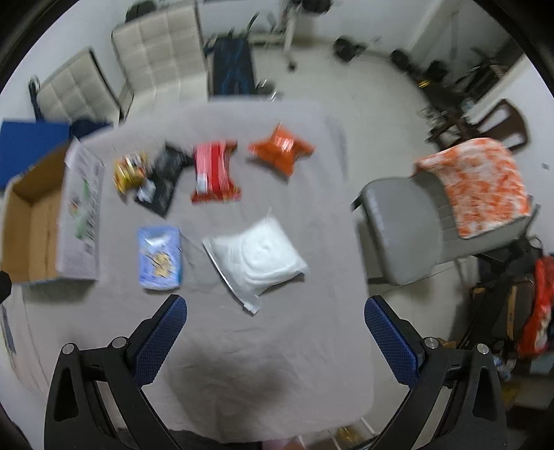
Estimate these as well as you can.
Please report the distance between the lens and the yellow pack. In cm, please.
32.2cm.
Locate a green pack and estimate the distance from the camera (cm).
Not visible.
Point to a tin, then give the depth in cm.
Not in view.
